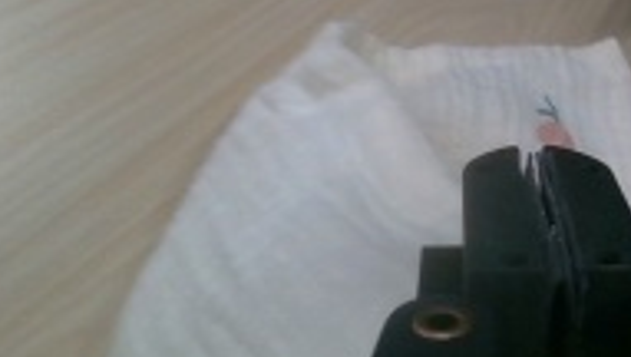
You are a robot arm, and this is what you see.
the cloth at x=305, y=213 depth (mm) = 215
point x=378, y=226 depth (mm) = 212
point x=414, y=14 depth (mm) = 276
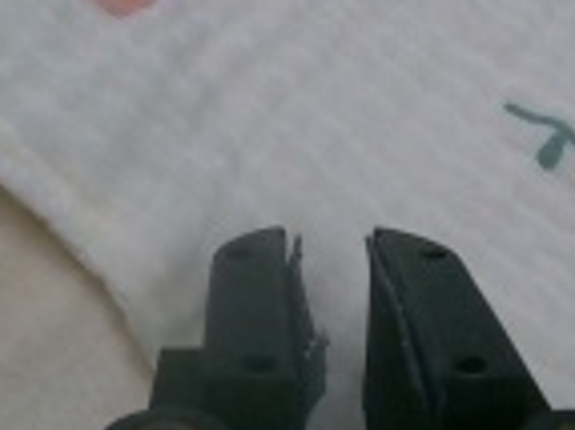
point x=62, y=347 depth (mm) = 115
point x=10, y=194 depth (mm) = 124
point x=295, y=138 depth (mm) = 137
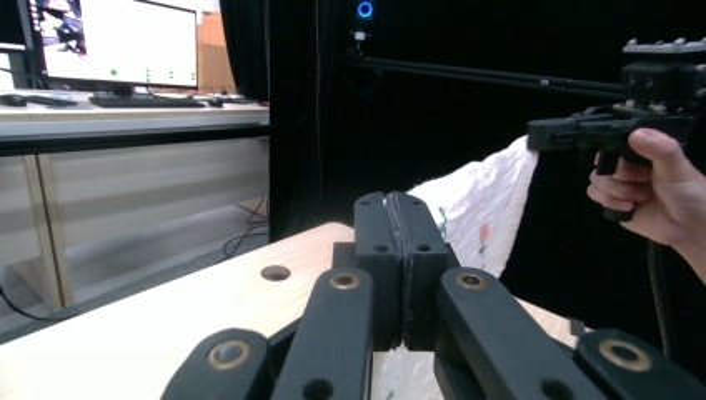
point x=262, y=220 depth (mm) = 2355
the monitor at x=115, y=42 depth (mm) = 1498
point x=55, y=69 depth (mm) = 1373
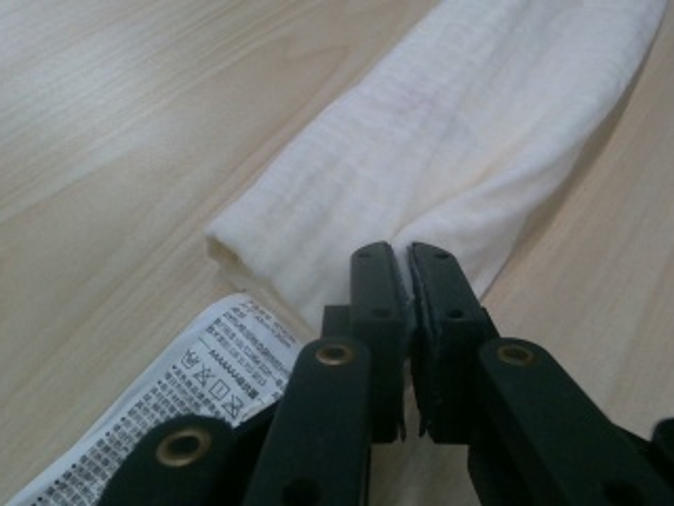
point x=9, y=106 depth (mm) = 162
point x=430, y=298 depth (mm) = 80
point x=68, y=98 depth (mm) = 164
